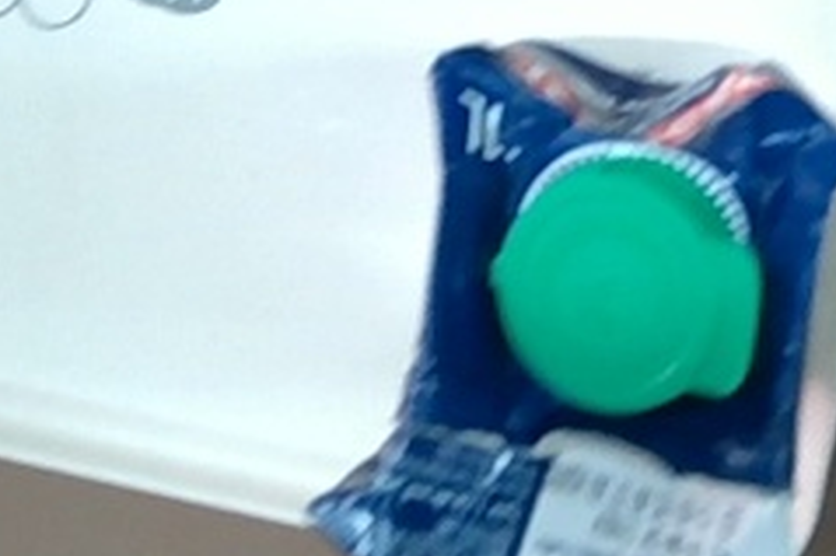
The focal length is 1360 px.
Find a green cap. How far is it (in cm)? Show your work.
Position in the image: (627, 291)
Opposite edges: (491, 279), (760, 279)
Size in the image = 760 - 491 = 269 px
True size ≈ 3.3 cm
Distance = focal length · true size / size in the image = 1360 · 3.3 / 269 = 16.7 cm
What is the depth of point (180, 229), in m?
0.38
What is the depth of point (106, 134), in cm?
38.2
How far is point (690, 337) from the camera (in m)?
0.16
